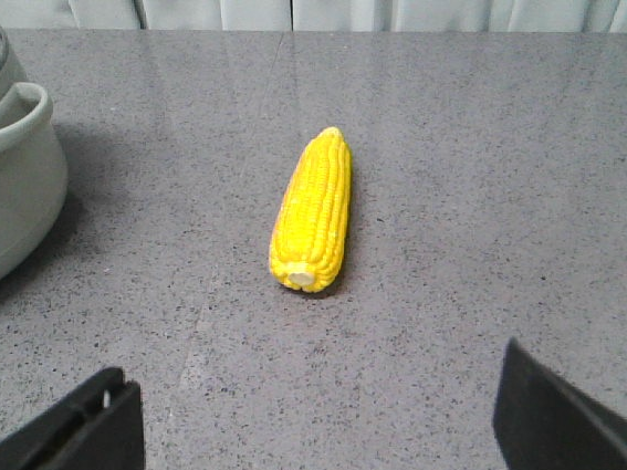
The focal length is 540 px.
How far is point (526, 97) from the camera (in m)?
0.563
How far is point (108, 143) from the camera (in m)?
0.530
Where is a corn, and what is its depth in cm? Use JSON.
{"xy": [306, 243], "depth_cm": 35.9}
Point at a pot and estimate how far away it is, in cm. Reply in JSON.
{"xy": [10, 159], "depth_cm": 35.2}
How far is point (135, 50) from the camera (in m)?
0.673
